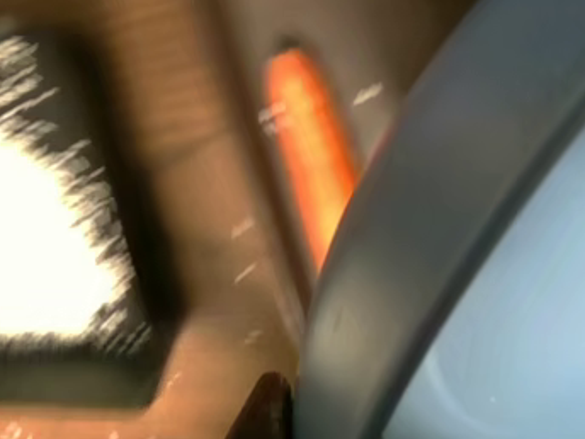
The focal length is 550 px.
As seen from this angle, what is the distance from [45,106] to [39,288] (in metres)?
0.103

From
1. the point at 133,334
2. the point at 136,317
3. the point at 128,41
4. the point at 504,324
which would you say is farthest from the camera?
the point at 133,334

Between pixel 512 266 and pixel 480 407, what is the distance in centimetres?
3.7

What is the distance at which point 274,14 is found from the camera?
8.27 inches

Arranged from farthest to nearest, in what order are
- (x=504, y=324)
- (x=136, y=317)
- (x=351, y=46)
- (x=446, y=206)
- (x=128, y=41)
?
(x=136, y=317), (x=128, y=41), (x=351, y=46), (x=504, y=324), (x=446, y=206)

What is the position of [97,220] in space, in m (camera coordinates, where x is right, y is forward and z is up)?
(-0.093, 0.265, 0.000)

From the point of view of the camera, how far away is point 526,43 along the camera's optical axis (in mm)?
68

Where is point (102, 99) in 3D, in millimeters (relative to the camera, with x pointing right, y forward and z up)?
(-84, 246, 54)

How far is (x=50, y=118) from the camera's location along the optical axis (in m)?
0.251

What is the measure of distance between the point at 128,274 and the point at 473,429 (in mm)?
172

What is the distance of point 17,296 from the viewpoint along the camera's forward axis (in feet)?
0.997

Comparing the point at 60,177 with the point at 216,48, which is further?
the point at 60,177

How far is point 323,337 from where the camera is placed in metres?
0.077

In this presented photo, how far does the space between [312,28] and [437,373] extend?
13.9 cm

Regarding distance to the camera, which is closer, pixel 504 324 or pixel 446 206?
pixel 446 206

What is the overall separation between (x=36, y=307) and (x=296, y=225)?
15.8cm

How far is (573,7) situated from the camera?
0.207ft

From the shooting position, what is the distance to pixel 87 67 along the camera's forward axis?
241 millimetres

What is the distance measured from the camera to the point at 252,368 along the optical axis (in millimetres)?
292

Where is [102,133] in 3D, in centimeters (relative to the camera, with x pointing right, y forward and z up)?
(-8.5, 25.0, 3.9)

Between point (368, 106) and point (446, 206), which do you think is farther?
point (368, 106)

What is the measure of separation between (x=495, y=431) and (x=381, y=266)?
89 mm

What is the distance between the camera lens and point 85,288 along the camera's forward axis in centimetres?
29.0
